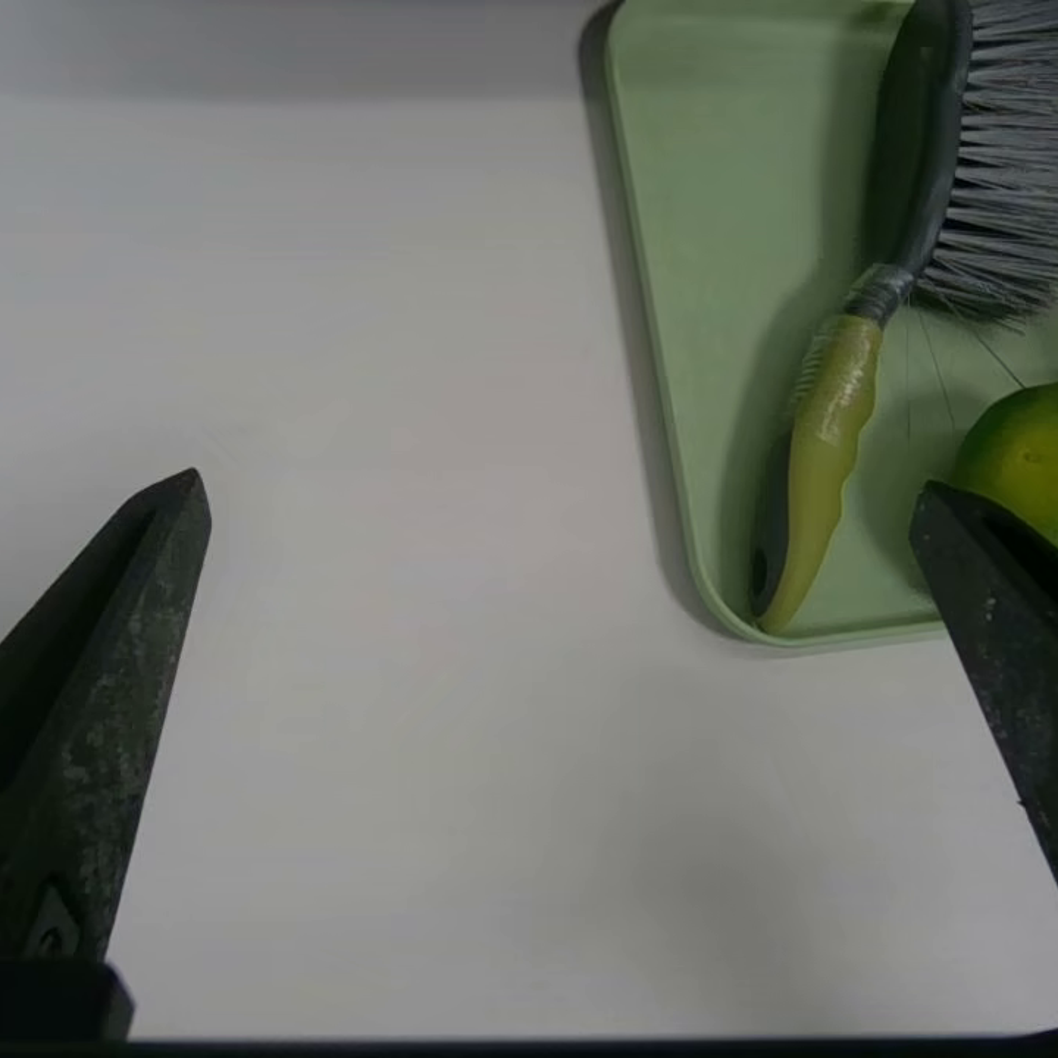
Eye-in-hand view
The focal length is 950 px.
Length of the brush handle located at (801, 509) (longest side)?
11.6 cm

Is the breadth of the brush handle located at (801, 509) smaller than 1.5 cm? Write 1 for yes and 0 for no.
0

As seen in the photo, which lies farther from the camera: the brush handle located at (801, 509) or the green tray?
the green tray

